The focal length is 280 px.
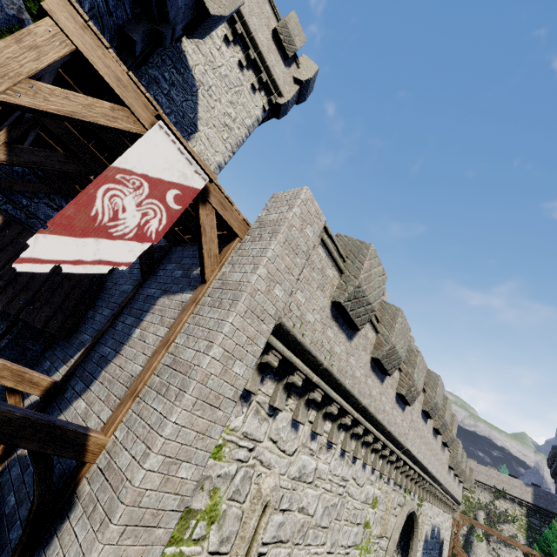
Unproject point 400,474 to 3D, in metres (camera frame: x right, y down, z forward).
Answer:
(5.31, 8.52, 12.09)

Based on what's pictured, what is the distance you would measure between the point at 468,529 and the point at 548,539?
21532 mm

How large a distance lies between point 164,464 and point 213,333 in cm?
175

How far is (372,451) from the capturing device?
31.8ft

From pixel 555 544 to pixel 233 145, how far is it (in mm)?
47731

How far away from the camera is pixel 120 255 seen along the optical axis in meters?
3.84

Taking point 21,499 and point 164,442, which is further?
point 21,499

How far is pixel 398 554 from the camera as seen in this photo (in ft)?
48.4

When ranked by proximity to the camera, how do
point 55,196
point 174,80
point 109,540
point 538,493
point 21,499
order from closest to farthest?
point 109,540
point 21,499
point 55,196
point 174,80
point 538,493

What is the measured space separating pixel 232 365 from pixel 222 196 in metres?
3.11

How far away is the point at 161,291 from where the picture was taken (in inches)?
242

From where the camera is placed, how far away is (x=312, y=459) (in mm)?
7105

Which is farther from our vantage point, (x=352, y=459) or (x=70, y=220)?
(x=352, y=459)

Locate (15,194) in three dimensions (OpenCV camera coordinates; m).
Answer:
(-6.78, -2.16, 7.18)

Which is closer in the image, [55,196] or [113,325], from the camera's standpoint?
[113,325]

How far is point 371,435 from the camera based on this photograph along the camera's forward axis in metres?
8.91

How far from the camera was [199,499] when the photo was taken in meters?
4.58

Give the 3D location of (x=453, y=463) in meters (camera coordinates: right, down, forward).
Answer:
(11.76, 12.40, 18.67)

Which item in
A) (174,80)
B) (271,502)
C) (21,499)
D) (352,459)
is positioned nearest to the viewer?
(21,499)

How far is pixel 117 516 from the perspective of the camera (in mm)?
3182

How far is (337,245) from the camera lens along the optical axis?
6648 mm

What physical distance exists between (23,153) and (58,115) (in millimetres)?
2681

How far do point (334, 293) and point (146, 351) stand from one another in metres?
4.11
